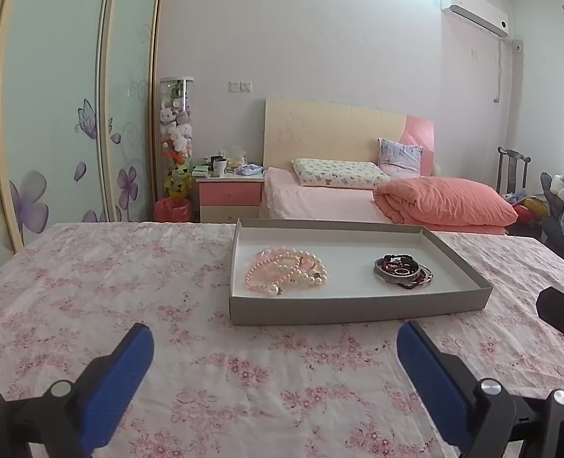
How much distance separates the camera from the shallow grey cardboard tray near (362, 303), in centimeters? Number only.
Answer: 28.7
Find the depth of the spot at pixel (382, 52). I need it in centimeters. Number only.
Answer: 209.7
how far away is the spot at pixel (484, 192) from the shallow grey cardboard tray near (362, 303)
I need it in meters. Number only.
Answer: 1.473
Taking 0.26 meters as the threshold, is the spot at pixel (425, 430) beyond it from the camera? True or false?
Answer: false
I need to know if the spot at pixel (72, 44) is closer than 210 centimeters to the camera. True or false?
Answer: true
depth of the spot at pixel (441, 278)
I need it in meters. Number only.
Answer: 0.392
